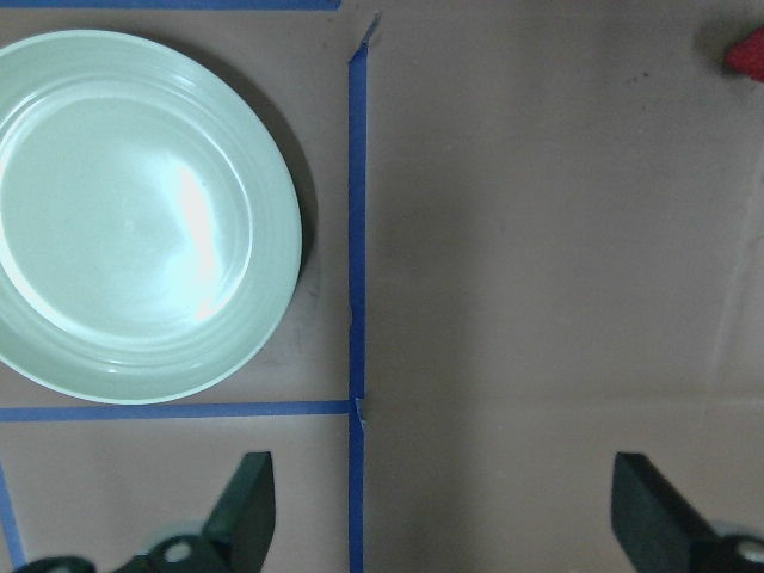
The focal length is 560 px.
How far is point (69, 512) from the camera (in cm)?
37.6
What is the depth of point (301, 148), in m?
0.309
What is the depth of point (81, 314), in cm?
32.2
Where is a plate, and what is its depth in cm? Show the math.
Pixel: (149, 214)
Endpoints: (150, 42), (150, 401)
Size in pixels = 401 − 42 = 359 px
Actual size ≈ 19.5 cm
Distance from the camera = focal length × actual size ÷ size in pixels = 560 × 19.5 ÷ 359 = 30.4 cm
